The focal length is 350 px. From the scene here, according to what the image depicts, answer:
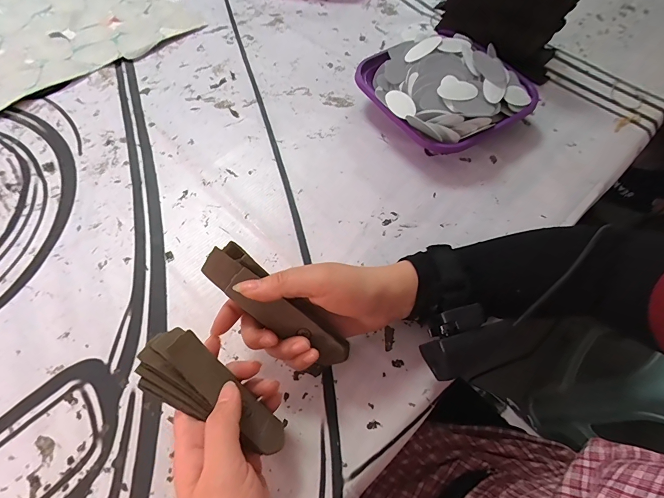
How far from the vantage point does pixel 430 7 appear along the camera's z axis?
582 mm

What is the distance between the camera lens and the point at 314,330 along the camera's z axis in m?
0.261

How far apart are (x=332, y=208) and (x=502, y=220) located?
0.621ft

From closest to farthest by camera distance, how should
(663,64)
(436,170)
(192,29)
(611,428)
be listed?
1. (436,170)
2. (192,29)
3. (663,64)
4. (611,428)

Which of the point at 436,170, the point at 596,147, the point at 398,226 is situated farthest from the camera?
the point at 596,147

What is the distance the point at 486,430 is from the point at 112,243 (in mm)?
464

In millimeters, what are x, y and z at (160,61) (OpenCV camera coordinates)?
(-247, -269, 502)

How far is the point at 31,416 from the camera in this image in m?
0.278

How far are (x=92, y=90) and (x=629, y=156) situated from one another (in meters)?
0.716

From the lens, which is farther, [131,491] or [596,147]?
[596,147]

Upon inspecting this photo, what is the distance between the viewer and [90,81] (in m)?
0.474

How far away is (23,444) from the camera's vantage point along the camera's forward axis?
0.880ft

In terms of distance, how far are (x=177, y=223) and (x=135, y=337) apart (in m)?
0.123

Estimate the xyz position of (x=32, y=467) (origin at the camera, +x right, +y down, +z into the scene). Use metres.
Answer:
(-0.224, 0.163, 0.261)

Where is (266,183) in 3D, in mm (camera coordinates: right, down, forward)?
(-75, -75, 400)

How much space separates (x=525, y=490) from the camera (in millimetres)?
332

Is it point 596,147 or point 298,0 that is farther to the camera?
point 298,0

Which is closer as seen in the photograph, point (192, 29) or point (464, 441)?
point (464, 441)

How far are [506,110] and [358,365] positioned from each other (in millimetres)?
346

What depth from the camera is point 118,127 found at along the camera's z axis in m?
0.436

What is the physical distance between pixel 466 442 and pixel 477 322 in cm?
20.4

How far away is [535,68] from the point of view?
528 mm

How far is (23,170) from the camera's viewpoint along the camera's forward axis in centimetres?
39.8
